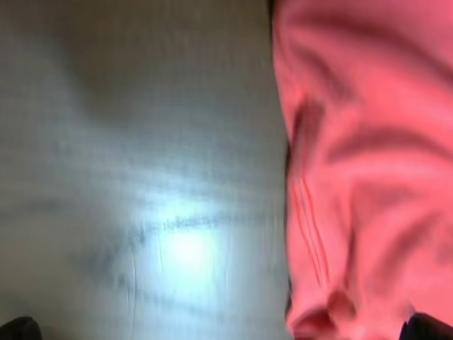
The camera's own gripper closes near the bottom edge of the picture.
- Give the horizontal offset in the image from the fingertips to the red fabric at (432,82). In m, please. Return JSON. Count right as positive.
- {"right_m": 0.094}
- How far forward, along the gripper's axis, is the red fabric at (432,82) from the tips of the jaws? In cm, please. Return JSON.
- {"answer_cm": 10.0}
